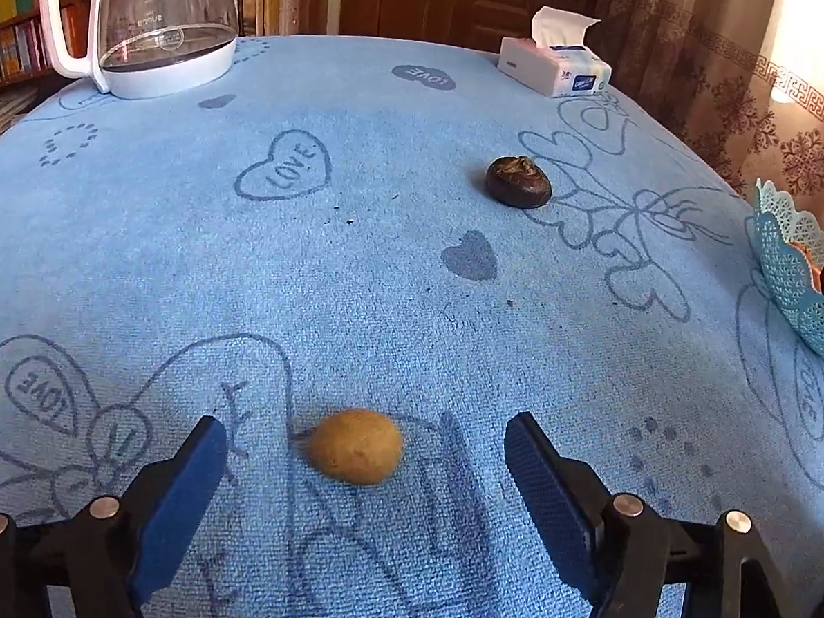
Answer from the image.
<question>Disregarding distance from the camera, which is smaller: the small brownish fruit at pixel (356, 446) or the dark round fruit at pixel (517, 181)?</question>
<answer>the small brownish fruit</answer>
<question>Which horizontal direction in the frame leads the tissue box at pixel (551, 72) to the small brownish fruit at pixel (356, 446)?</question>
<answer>left</answer>
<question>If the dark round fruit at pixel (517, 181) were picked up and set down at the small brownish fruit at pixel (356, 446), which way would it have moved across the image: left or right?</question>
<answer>left</answer>
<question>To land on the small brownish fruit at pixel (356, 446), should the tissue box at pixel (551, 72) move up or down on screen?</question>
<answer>down</answer>
